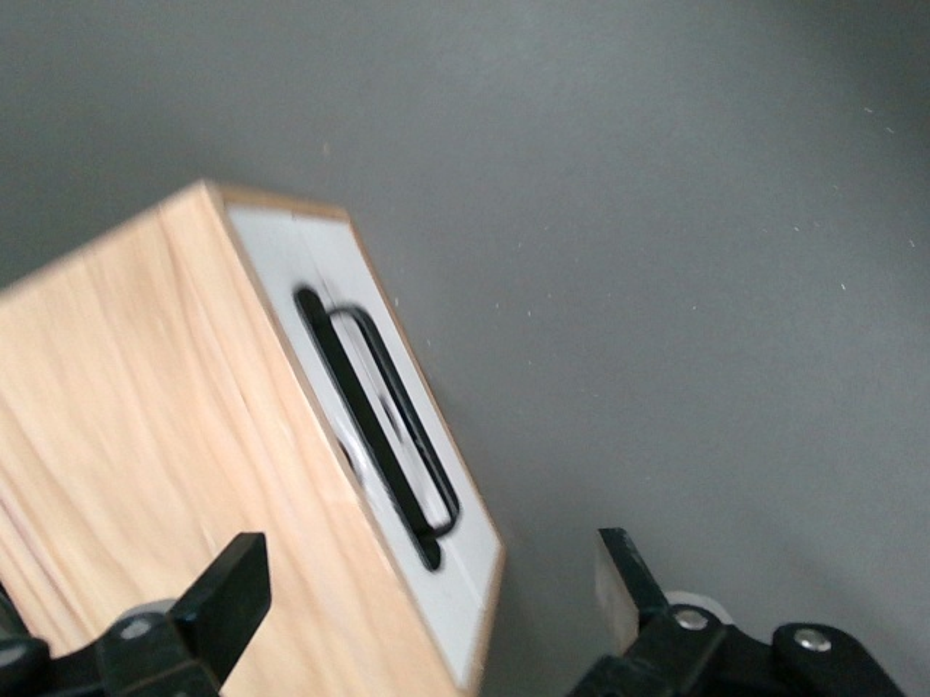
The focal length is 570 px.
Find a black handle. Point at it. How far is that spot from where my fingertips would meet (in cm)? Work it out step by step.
Where the fingertips would meet: pixel (434, 567), depth ≈ 16.4 cm
Black handle: pixel (317, 318), depth ≈ 35.4 cm
Ahead = object depth - fingertip depth = 35.4 - 16.4 = 19.0 cm
Right of the fingertips ≈ -8.5 cm
Down from the fingertips ≈ -8.5 cm
Total distance = √(ahead² + right² + down²) = √(19.0² + (-8.5)² + (-8.5)²) = 22.5 cm
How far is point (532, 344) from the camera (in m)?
0.498
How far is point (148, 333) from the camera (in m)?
0.320
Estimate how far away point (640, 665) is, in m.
0.087
